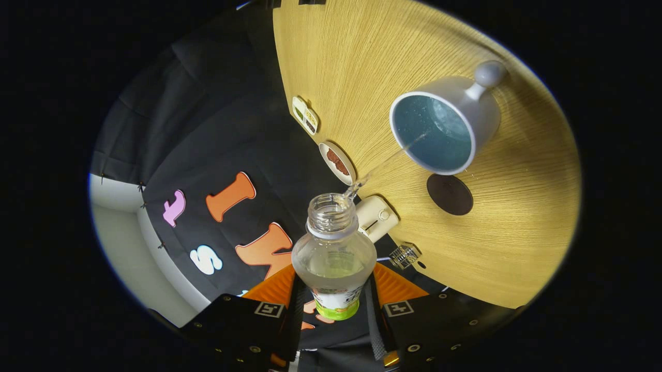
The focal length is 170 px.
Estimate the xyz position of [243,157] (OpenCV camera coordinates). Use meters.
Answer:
(-0.485, -0.212, 0.788)

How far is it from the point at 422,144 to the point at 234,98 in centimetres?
116.4

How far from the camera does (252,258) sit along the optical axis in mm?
723

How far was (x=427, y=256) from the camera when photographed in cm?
55.7

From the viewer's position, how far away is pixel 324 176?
788 mm

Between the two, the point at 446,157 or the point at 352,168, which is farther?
the point at 352,168

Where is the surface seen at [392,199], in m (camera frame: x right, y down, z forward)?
(0.180, 0.025, 0.507)

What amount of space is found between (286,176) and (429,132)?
2.311 ft

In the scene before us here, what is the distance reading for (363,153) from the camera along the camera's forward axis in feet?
1.49

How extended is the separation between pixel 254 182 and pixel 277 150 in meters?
0.22

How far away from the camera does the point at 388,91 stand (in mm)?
233

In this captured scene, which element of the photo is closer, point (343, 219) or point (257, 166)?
point (343, 219)

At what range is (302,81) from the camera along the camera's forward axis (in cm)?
38.6

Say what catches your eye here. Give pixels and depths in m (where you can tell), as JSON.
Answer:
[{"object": "round table", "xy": [361, 77], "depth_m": 0.246}, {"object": "dark round coaster", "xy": [449, 194], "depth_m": 0.284}, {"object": "wooden table", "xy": [517, 232]}, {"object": "small clear block", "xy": [405, 255]}, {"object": "round white dish", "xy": [336, 163]}, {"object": "small rectangular dish", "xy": [305, 115], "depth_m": 0.542}]

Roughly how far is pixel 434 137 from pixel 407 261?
23.31 inches

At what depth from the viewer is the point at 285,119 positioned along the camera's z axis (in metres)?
0.82

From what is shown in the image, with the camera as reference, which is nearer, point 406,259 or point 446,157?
point 446,157

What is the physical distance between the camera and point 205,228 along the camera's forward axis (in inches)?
28.82
